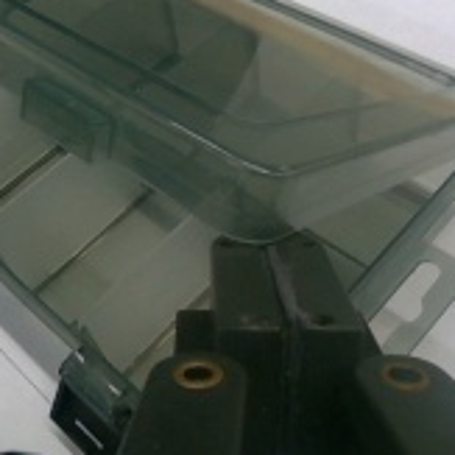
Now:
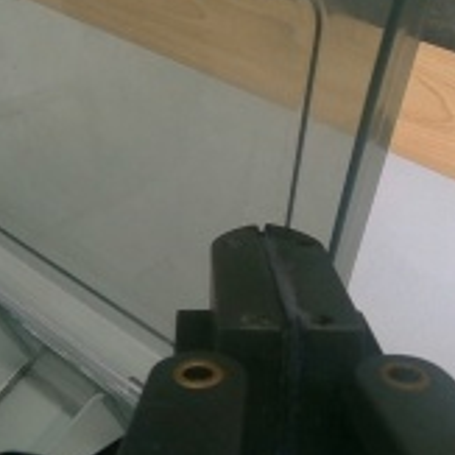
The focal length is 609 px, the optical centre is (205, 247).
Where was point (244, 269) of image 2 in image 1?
on the gripper
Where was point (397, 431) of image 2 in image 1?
on the gripper
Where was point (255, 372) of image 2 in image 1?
on the gripper
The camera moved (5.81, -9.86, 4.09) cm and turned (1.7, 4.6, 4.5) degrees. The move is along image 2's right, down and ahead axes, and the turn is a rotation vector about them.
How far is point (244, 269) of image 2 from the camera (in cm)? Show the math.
Same point in image 1: it moves with the camera, so can't triangulate
Depth by eye ~ 9.4 cm
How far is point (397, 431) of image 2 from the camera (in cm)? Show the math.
Same point in image 1: it moves with the camera, so can't triangulate
Depth by eye ~ 6.2 cm
